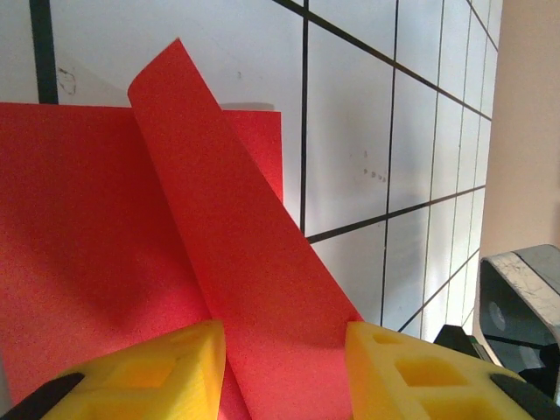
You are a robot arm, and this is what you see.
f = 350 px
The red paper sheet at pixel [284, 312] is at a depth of 4 inches.
